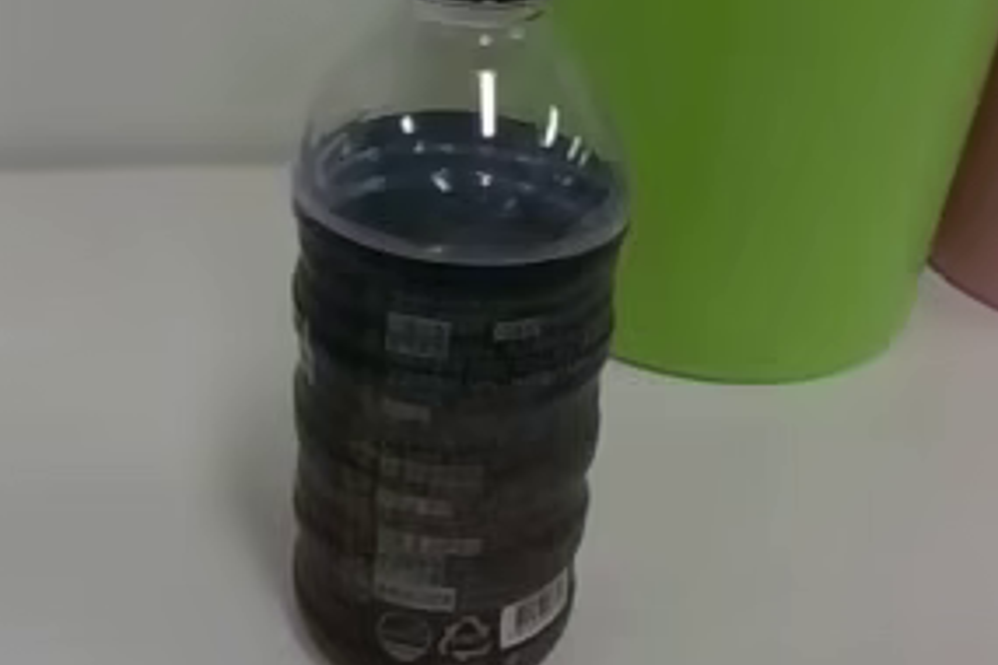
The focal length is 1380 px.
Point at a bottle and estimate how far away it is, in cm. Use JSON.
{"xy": [456, 341], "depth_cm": 26.3}
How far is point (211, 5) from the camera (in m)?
0.523
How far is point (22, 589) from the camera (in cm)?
34.8
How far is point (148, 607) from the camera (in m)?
0.344
